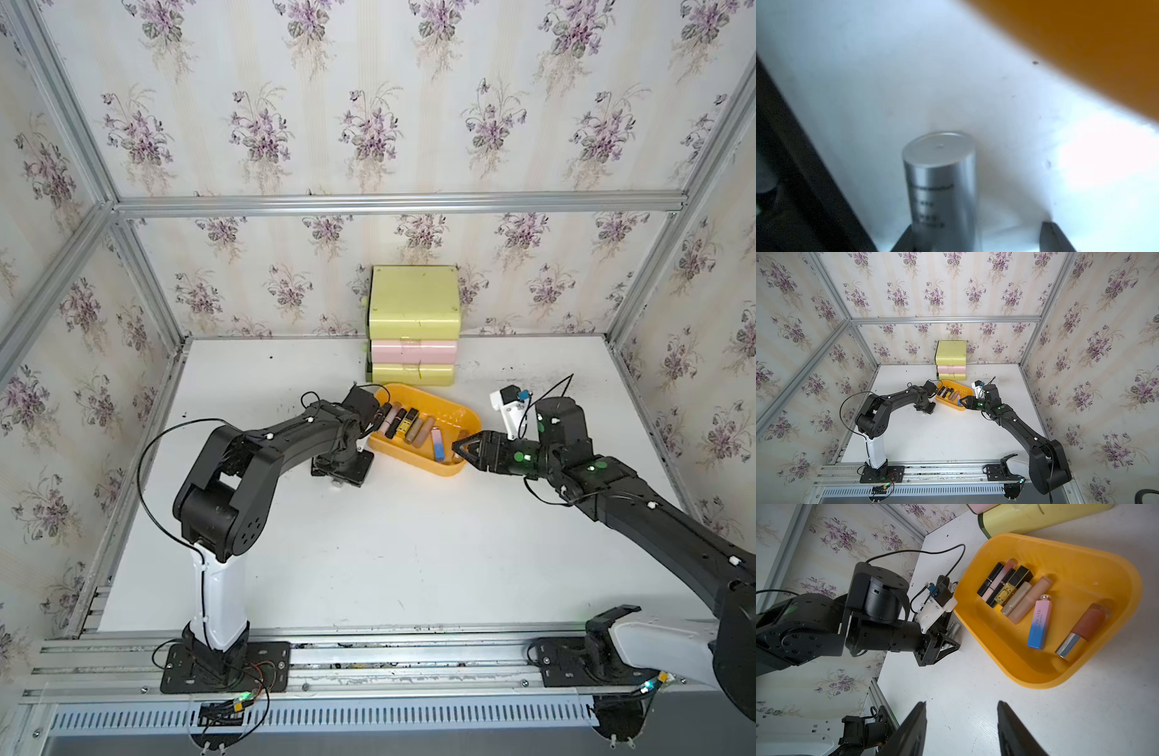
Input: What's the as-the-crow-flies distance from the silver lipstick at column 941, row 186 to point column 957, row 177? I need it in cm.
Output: 0.5 cm.
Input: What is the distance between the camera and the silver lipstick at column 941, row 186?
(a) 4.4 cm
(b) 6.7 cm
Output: b
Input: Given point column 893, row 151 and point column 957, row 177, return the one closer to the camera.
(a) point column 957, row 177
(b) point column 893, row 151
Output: a
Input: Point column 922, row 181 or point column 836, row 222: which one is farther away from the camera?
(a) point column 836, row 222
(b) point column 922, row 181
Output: a
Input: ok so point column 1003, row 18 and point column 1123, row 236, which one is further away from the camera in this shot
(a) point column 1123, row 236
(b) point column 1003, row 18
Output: a
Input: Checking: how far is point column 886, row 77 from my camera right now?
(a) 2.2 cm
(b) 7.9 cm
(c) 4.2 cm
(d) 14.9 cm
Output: b
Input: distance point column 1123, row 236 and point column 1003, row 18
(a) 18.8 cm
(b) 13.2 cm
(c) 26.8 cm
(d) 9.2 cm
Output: d
